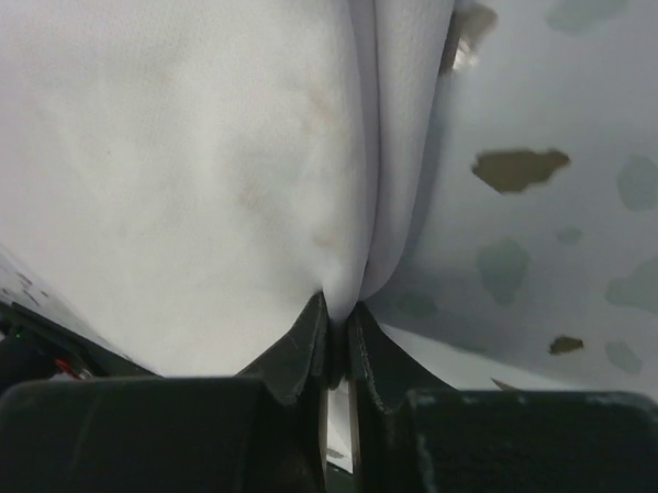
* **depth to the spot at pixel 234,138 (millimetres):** 118
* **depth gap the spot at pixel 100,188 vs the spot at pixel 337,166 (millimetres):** 65
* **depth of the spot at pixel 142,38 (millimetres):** 114
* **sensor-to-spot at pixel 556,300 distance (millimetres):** 105
